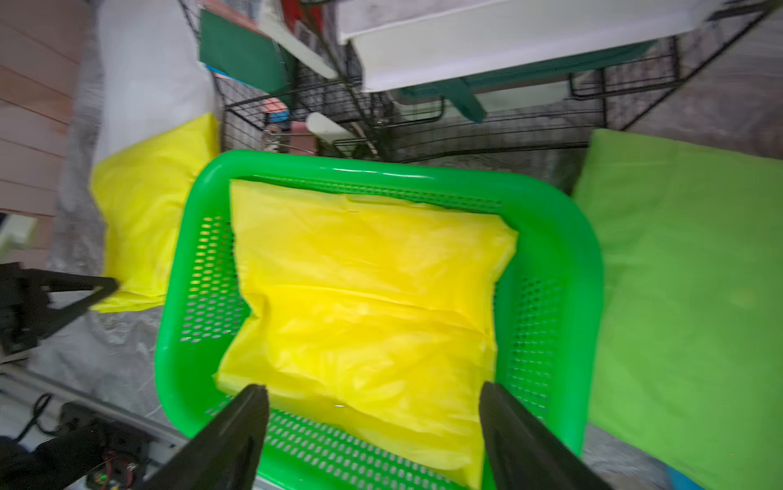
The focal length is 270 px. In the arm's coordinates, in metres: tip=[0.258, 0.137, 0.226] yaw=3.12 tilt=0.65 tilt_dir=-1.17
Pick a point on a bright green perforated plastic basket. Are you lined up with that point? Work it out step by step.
Bright green perforated plastic basket: at (550, 284)
Going straight down, the gripper lands at: (434, 324)
Gap right in the image ~ 0.091 m
Gap up in the image ~ 0.035 m
Image right, in the arm's axes = (cos(yaw), sin(yaw)) = (cos(3.12), sin(3.12)) = (-1.000, 0.022)
Image up, in the arm's axes = (-sin(yaw), cos(yaw)) = (-0.022, -1.000)
Move = gap right * image right + gap up * image up = 0.091 * (-1.000, 0.022) + 0.035 * (-0.022, -1.000) = (-0.092, -0.033) m
Goal = tip + move = (0.258, 0.137) + (-0.092, -0.033) = (0.166, 0.104) m
Distance to move = sqrt((-0.092)**2 + (-0.033)**2) = 0.098 m
Lined up (within 0.02 m)? 0.098 >= 0.02, so no
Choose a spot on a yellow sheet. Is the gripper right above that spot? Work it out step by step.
Yellow sheet: at (365, 339)
Going straight down, the gripper lands at: (434, 324)
Gap right in the image ~ -0.066 m
Gap up in the image ~ -0.015 m
Image right, in the arm's axes = (cos(yaw), sin(yaw)) = (cos(3.12), sin(3.12)) = (-1.000, 0.022)
Image up, in the arm's axes = (-sin(yaw), cos(yaw)) = (-0.022, -1.000)
Move = gap right * image right + gap up * image up = -0.066 * (-1.000, 0.022) + (-0.015) * (-0.022, -1.000) = (0.066, 0.014) m
Goal = tip + move = (0.258, 0.137) + (0.066, 0.014) = (0.324, 0.151) m
Distance to move = sqrt(0.066**2 + 0.014**2) = 0.067 m
Lined up (within 0.02 m)? 0.067 >= 0.02, so no
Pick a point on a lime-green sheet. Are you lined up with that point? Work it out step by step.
Lime-green sheet: at (681, 205)
Going straight down, the gripper lands at: (434, 324)
Gap right in the image ~ 0.184 m
Gap up in the image ~ 0.091 m
Image right, in the arm's axes = (cos(yaw), sin(yaw)) = (cos(3.12), sin(3.12)) = (-1.000, 0.022)
Image up, in the arm's axes = (-sin(yaw), cos(yaw)) = (-0.022, -1.000)
Move = gap right * image right + gap up * image up = 0.184 * (-1.000, 0.022) + 0.091 * (-0.022, -1.000) = (-0.186, -0.087) m
Goal = tip + move = (0.258, 0.137) + (-0.186, -0.087) = (0.072, 0.050) m
Distance to move = sqrt((-0.186)**2 + (-0.087)**2) = 0.205 m
Lined up (within 0.02 m)? 0.205 >= 0.02, so no
